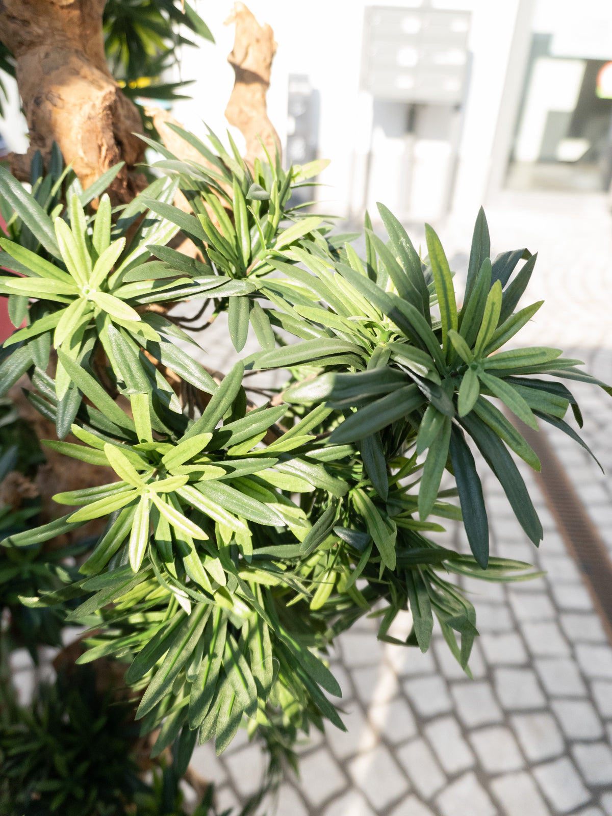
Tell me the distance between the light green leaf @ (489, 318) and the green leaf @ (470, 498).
4.8 inches
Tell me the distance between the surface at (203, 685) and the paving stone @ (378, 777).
29.5 inches
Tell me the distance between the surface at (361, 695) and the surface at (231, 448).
37.7 inches
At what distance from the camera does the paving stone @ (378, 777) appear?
48.2 inches
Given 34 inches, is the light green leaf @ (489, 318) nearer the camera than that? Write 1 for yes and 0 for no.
1
